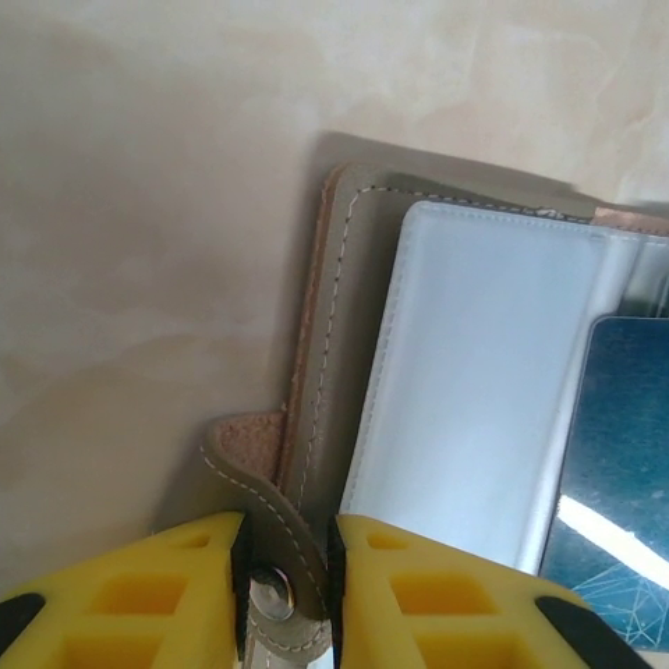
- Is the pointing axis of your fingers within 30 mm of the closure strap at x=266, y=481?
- Yes.
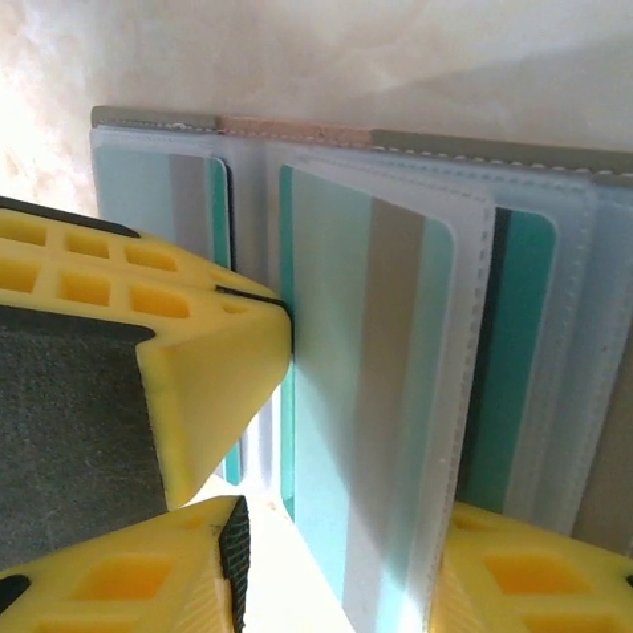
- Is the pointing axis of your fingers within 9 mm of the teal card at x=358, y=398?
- No.
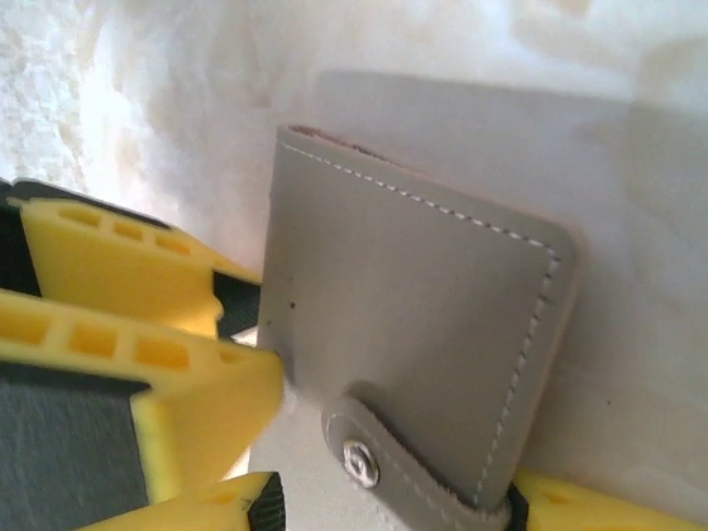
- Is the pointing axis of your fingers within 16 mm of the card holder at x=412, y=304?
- No.
